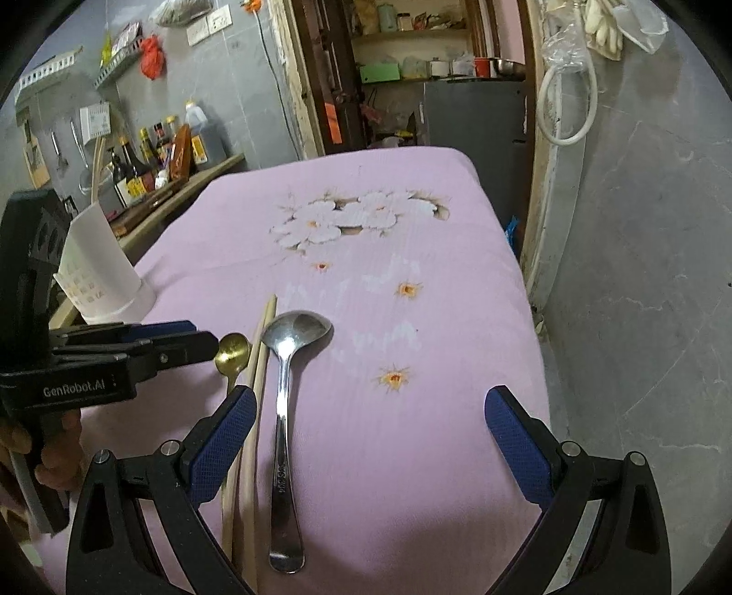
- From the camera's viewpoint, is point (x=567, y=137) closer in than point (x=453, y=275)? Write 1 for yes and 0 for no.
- 0
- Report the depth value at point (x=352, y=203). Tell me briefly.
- About 11.9 inches from the camera.
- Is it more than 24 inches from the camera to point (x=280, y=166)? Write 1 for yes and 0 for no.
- 0
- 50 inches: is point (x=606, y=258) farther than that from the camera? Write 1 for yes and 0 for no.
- 0
